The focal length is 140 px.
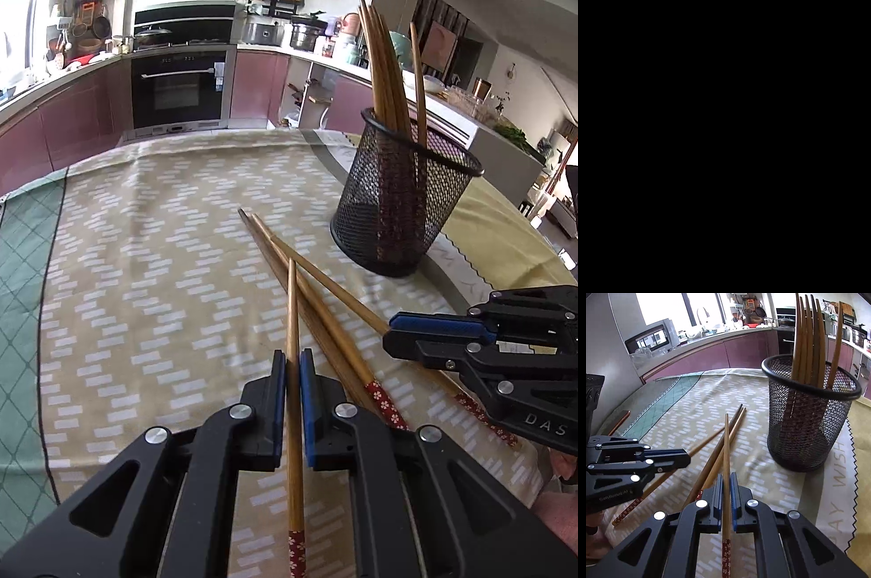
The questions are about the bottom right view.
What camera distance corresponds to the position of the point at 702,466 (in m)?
0.157

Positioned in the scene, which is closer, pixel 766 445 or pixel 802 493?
pixel 802 493

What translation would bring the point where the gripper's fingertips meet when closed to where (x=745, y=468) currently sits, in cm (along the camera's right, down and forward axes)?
(2.1, -1.0, 1.9)

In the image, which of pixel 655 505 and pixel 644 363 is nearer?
pixel 655 505

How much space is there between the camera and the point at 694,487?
13.4 cm

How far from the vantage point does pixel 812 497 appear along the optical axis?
104mm

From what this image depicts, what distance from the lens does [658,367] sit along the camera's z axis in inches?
22.67

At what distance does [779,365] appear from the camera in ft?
0.379

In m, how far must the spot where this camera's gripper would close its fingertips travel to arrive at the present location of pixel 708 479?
0.023

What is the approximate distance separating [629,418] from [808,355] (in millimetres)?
414

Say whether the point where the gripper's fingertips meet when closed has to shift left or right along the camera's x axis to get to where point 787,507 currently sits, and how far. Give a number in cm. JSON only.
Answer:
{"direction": "right", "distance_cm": 5.8}

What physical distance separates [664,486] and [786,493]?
5.55 inches

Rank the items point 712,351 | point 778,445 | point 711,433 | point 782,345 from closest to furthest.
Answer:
point 778,445
point 711,433
point 712,351
point 782,345

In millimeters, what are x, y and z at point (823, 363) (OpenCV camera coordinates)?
(95, -74, 95)

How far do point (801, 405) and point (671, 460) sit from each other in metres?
0.129

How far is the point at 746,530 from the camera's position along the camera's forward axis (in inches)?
2.54

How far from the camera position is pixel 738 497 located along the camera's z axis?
0.084 m

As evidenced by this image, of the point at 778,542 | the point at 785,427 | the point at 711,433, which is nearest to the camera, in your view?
the point at 778,542

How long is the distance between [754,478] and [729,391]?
0.192 m

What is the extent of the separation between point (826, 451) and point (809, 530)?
0.291 feet

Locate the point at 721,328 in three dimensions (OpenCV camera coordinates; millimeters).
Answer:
(-82, -1512, 1459)

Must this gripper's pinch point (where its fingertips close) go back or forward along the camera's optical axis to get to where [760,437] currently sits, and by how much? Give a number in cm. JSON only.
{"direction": "forward", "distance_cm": 4.4}

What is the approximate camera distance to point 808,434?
0.092 metres

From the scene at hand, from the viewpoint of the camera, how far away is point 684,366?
71.3 cm

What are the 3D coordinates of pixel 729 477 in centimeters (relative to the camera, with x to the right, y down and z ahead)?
(0.1, 3.8, 11.8)

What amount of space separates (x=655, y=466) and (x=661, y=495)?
5.2cm

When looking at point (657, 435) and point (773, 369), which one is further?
point (657, 435)
